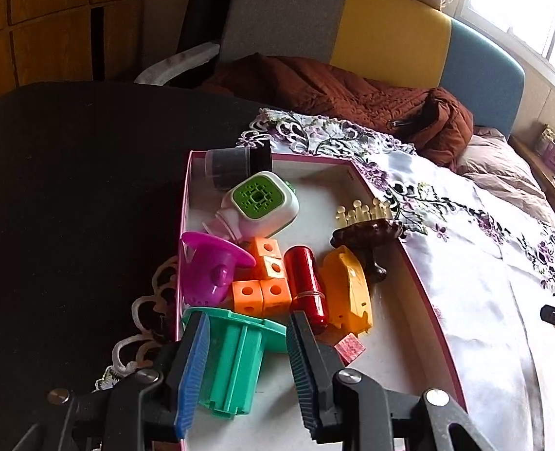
Estimate how far from the lens the teal spool at x=236, y=361 is. Answer in centimeters. Roughly is fine. Return JSON.

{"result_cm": 15}

Work out how far the red cylinder at x=305, y=283 is from the camera's viewpoint. Answer in centimeters. Roughly is fine. Return JSON.

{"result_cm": 22}

How far away does the pink-rimmed box at x=418, y=291 sit from the point where this was shot (centimeters)? Roughly is fine. Return JSON.

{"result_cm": 23}

does the green-and-white cube at x=264, y=203 sit closer to the lens than the magenta funnel at x=213, y=269 does
Return JSON.

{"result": false}

